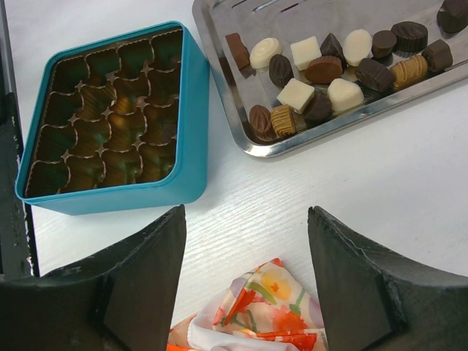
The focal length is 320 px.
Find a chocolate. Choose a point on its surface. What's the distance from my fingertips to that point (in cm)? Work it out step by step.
Where the fingertips would meet: at (245, 212), depth ≈ 15.0 cm
Chocolate: at (409, 31), depth ≈ 29.7 cm
Ahead = object depth − fingertip depth = 29.7 − 15.0 = 14.7 cm
Right of the fingertips ≈ 15.3 cm
Down from the fingertips ≈ -15.5 cm
Total distance = √(ahead² + right² + down²) = √(14.7² + 15.3² + (-15.5)²) = 26.3 cm
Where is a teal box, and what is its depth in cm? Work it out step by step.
Position in the image: (103, 166)
Edge pixels: (33, 118), (208, 118)
Span in the image = 208 − 33 = 175 px
Actual span ≈ 19.6 cm
Depth = focal length × actual span / span in the image = 320 × 19.6 / 175 = 35.8 cm
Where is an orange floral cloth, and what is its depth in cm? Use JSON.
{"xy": [269, 311], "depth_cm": 25.3}
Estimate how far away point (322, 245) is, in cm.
11.9
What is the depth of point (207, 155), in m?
0.330
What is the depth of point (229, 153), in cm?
32.6
